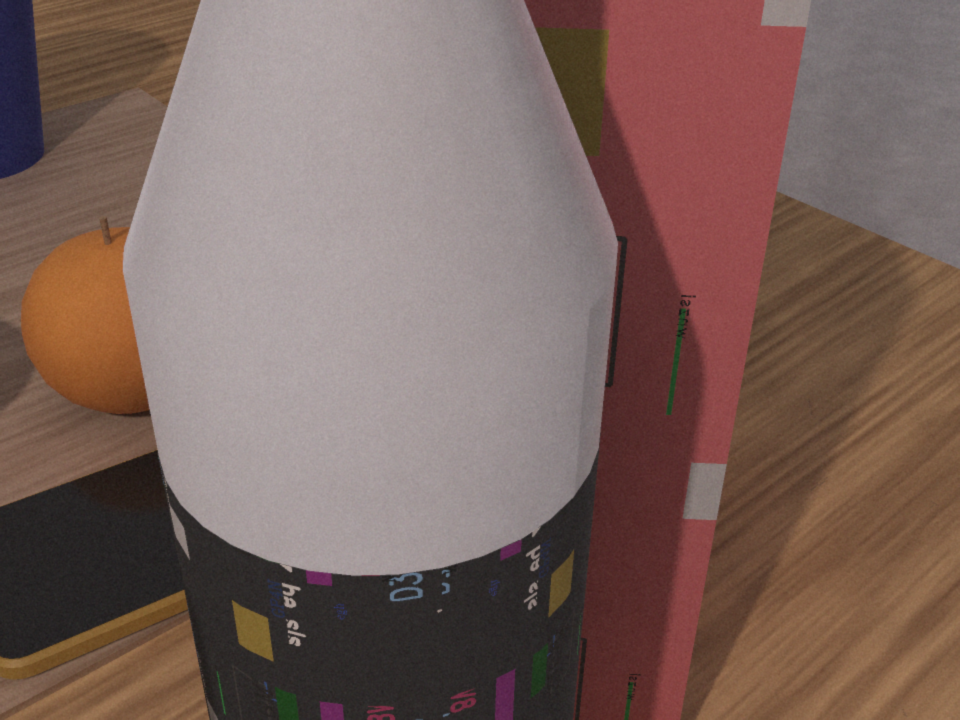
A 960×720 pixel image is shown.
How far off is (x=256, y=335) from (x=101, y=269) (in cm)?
27.0

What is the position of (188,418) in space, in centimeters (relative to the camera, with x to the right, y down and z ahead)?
(-4.2, 0.8, 16.6)

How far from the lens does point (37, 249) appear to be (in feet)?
1.749

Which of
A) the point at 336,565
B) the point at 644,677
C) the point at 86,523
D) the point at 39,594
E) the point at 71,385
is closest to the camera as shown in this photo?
the point at 336,565

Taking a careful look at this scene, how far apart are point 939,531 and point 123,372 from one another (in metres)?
0.285

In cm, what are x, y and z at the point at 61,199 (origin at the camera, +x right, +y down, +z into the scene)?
(-20.7, -7.9, 57.3)

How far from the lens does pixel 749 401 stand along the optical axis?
17.81 inches

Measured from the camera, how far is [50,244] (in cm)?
53.7

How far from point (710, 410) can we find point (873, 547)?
172 millimetres

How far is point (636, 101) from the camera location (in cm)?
20.8

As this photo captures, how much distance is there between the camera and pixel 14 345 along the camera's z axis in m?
0.471

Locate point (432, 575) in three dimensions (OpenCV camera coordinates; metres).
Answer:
(-0.007, 0.032, 0.173)

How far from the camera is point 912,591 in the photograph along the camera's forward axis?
373 millimetres

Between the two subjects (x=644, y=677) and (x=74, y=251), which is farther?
(x=74, y=251)

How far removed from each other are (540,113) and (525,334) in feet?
0.099

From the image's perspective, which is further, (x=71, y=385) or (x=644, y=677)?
(x=71, y=385)

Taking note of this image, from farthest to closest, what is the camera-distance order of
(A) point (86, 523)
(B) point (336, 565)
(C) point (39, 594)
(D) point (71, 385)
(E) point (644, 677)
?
(D) point (71, 385) > (A) point (86, 523) > (C) point (39, 594) > (E) point (644, 677) > (B) point (336, 565)

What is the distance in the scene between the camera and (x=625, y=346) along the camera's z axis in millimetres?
239

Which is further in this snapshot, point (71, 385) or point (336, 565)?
point (71, 385)

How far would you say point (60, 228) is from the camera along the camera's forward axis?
54.9 centimetres

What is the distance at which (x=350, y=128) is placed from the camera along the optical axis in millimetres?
143

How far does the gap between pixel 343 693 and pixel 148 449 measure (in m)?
0.253
